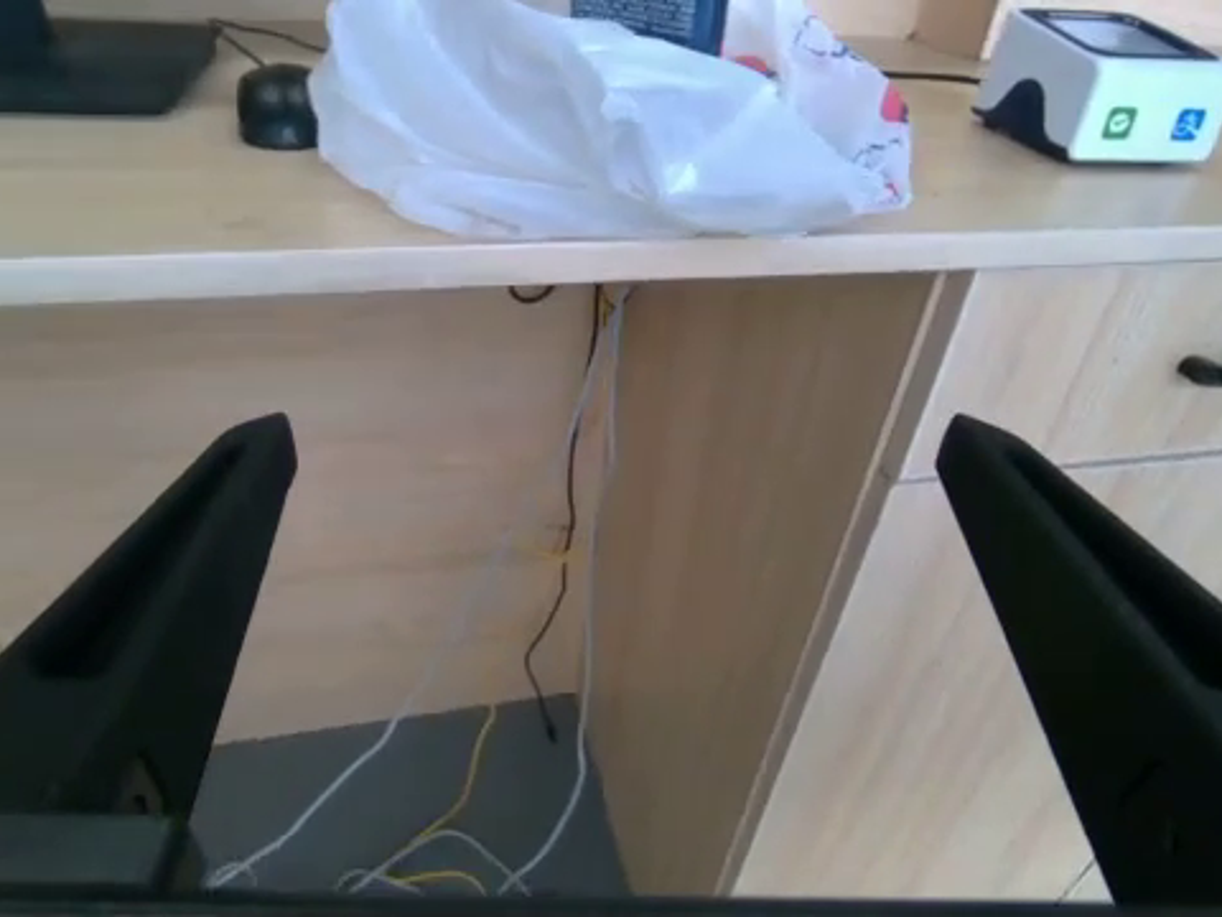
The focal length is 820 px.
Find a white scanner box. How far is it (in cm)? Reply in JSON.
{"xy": [1103, 90], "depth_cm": 46.9}
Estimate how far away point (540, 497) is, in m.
1.027
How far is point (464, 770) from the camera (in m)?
1.153
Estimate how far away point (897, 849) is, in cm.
78.1
